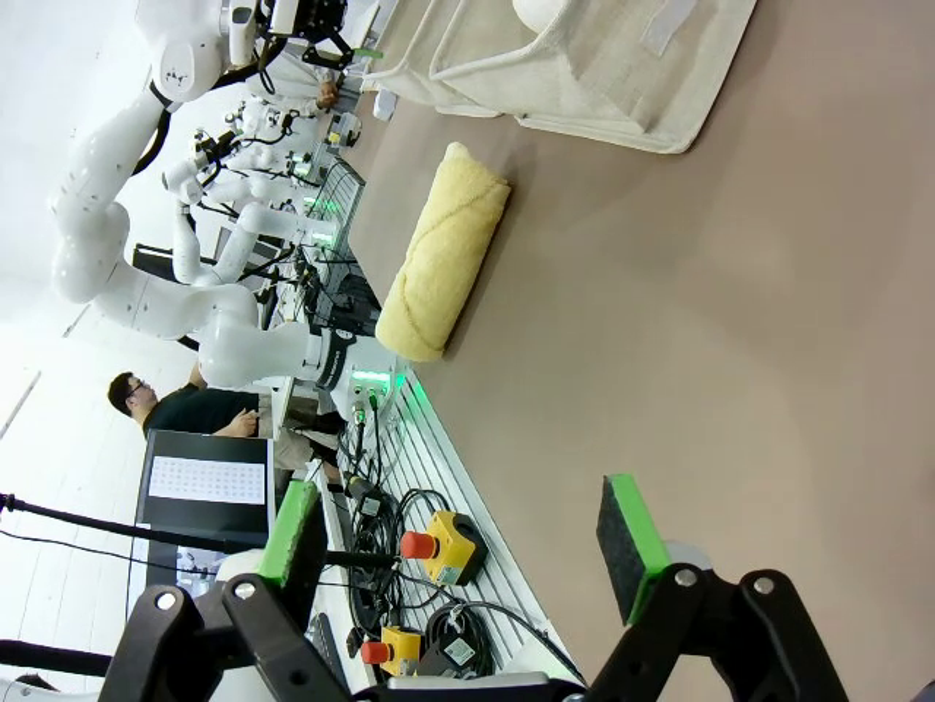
- Can I get the width of the yellow towel at (462, 211)? I need it in centimeters. Tell me briefly.
- The real-world width of the yellow towel at (462, 211) is close to 7.6 centimeters.
- How long is the yellow towel at (462, 211), as best you can tell? I need it in centimeters. Tell me briefly.
- The maximum extent of the yellow towel at (462, 211) is roughly 21.6 centimeters.
- How far off is the yellow towel at (462, 211) from whoever took this picture? I need it in centimeters. Tell me briefly.
- From where the picture was taken, the yellow towel at (462, 211) is about 50.3 centimeters away.
